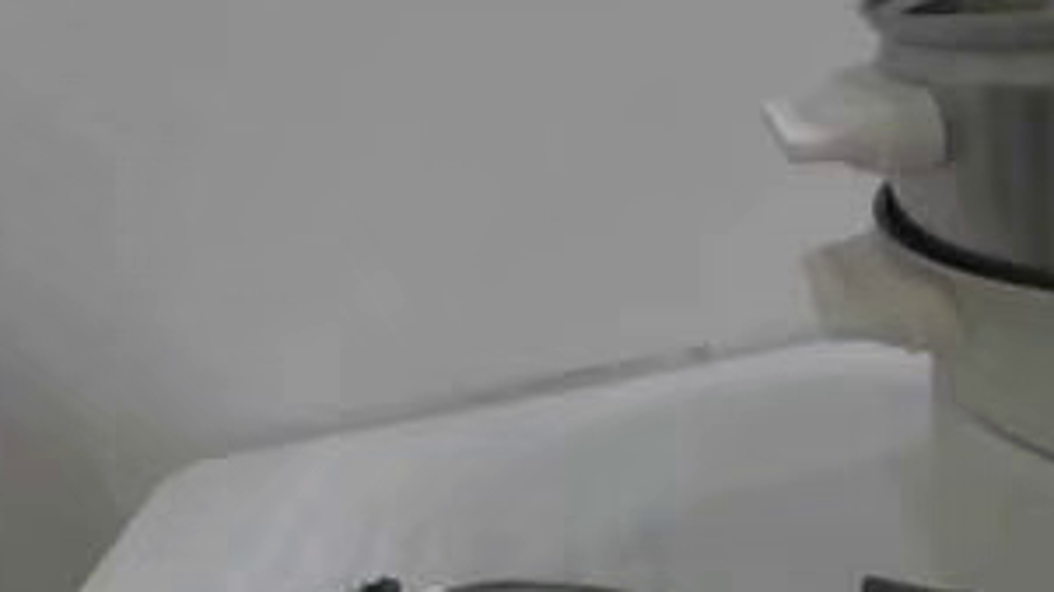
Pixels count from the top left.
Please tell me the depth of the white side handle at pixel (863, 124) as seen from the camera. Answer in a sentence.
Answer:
That's 33.8 centimetres.
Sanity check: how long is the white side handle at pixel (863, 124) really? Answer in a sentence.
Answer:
I'd say 5.4 centimetres.
